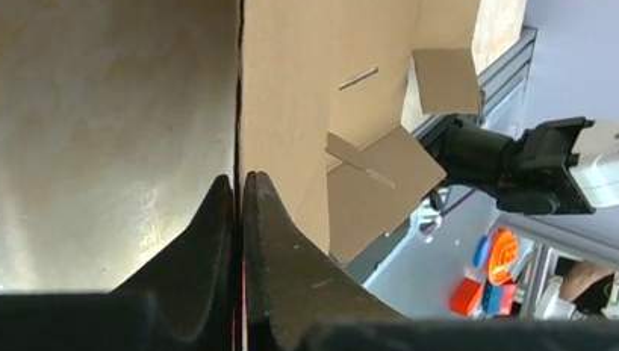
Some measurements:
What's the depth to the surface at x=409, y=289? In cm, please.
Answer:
About 76.5 centimeters.
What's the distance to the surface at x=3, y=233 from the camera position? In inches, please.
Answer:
About 10.1 inches.
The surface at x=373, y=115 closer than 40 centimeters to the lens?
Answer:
No.
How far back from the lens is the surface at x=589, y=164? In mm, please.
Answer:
About 586 millimeters.
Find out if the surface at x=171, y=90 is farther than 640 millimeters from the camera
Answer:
No.
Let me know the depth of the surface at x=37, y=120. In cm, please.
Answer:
About 25.1 centimeters.
